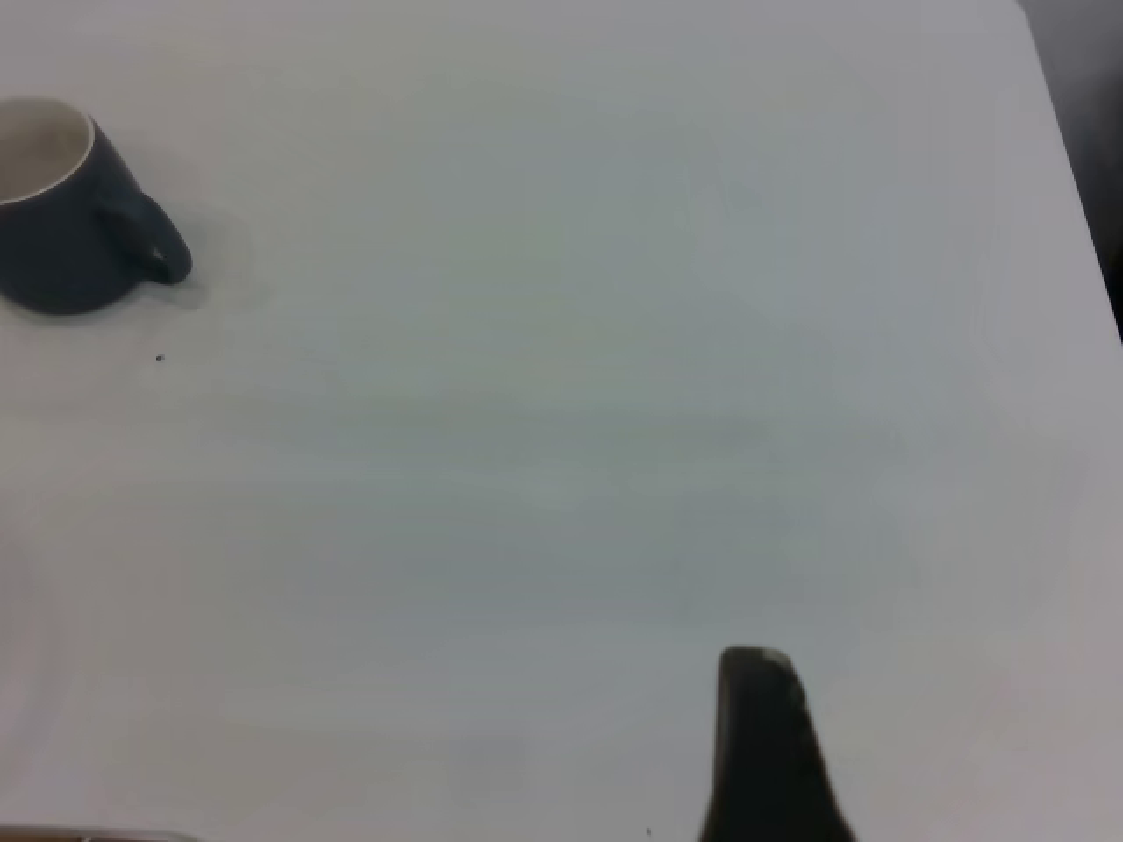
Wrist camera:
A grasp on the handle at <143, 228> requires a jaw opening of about 1 inch.
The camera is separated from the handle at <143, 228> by 22 inches.
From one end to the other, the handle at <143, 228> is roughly 2 inches.
